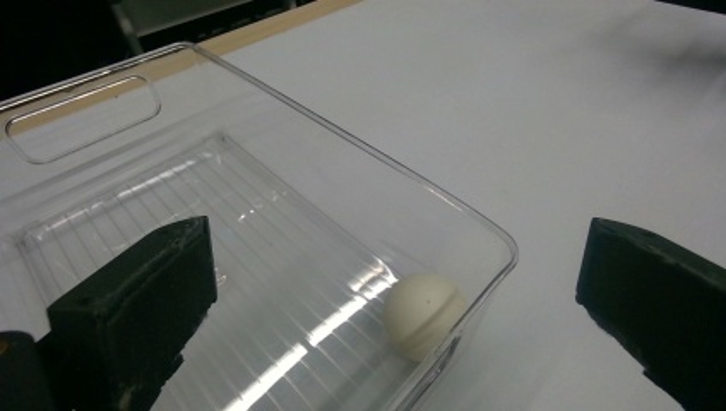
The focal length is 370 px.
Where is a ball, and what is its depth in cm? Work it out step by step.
Position in the image: (423, 315)
Edge pixels: (391, 340), (451, 280)
Size in pixels = sqrt((451 - 391)^2 + (340 - 280)^2) = 85 px
Actual size: about 3.8 cm
Distance from the camera = focal length * actual size / size in pixels = 370 * 3.8 / 85 = 16.5 cm
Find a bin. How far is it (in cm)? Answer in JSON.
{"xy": [343, 146], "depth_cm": 19.4}
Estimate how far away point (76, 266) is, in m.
0.230
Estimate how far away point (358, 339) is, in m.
0.196
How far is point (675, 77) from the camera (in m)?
0.373
